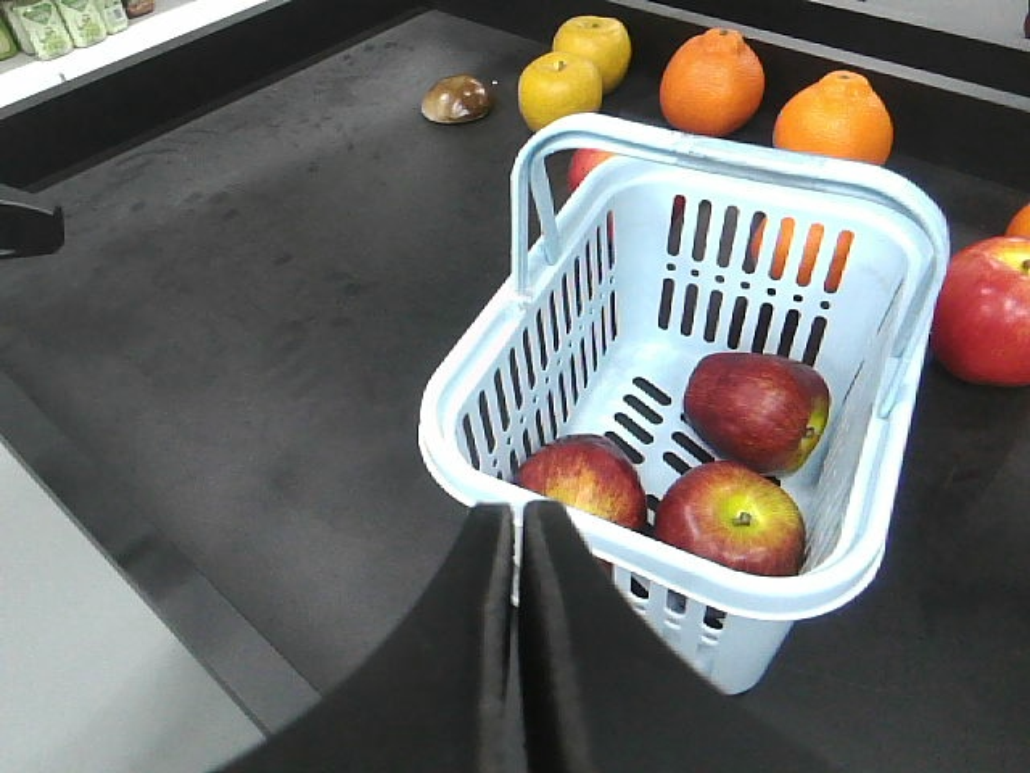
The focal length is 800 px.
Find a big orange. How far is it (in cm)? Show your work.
Location: (713, 79)
Opposite edges: (662, 82), (763, 82)
Size in the image = 763 − 662 = 101 px
True size ≈ 8.7 cm
Distance = focal length × true size ÷ size in the image = 800 × 8.7 ÷ 101 = 68.9 cm
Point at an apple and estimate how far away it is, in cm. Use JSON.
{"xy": [725, 514], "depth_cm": 39.2}
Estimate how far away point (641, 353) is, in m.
0.570
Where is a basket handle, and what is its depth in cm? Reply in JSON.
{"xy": [588, 129], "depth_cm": 33.1}
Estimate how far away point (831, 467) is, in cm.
42.8
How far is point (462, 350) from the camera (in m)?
0.381
